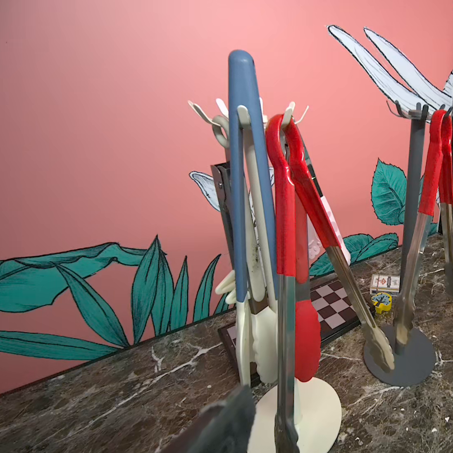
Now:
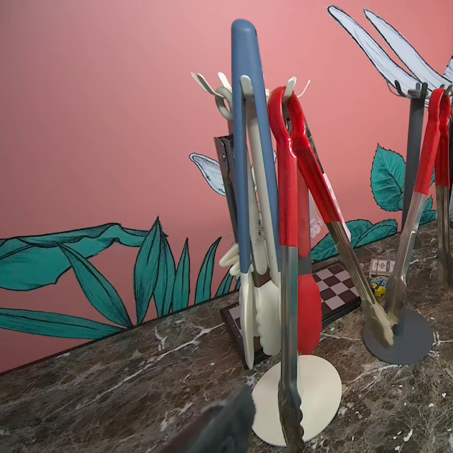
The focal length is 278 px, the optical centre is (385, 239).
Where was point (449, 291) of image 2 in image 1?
[451, 307]
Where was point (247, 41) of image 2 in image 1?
[244, 71]
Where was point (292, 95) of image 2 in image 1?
[290, 122]
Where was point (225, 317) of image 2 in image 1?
[223, 337]
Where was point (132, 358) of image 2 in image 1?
[127, 381]
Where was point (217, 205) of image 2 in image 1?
[216, 223]
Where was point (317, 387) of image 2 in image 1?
[315, 411]
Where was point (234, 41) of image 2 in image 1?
[231, 72]
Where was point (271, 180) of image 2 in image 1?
[268, 208]
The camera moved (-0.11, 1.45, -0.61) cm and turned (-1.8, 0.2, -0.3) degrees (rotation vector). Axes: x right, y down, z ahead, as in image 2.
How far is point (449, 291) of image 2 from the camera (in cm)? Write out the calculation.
Same point in image 1: (451, 307)
Lens distortion: small
With the camera's turn undone = (451, 307) rotated by (1.8, -0.2, 0.3) degrees = (449, 298)
Disparity in y = 298 - 291 = 7 px, too small to triangulate
Estimated depth: about 67.7 cm
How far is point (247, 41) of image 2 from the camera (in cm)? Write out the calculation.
Same point in image 1: (244, 71)
Lens distortion: small, but non-square pixels can throw off triangulation
Estimated depth: about 19.3 cm
